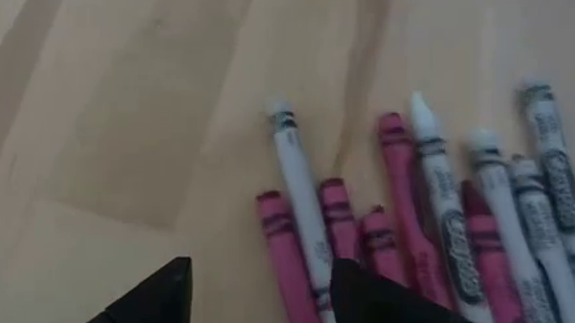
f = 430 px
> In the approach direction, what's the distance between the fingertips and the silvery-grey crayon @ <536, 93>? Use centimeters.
around 5.6 centimeters
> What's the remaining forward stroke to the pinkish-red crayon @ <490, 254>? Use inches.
around 0.6 inches
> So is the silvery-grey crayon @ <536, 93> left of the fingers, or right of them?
right
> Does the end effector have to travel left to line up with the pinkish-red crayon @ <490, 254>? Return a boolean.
false
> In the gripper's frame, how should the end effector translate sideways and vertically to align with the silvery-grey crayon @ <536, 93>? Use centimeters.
right: 9.8 centimeters, up: 4.1 centimeters
